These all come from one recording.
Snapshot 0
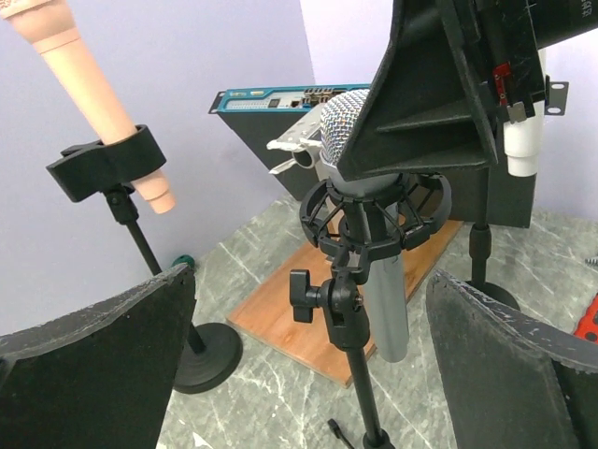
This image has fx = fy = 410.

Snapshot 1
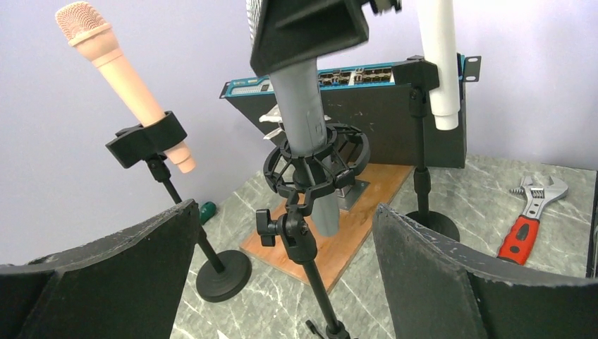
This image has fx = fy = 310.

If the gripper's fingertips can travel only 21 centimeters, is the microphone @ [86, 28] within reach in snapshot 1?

no

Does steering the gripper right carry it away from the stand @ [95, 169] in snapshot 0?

yes

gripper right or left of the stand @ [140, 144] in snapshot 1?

right

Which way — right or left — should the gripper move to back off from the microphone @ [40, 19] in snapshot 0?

right

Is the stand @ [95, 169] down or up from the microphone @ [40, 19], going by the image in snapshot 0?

down

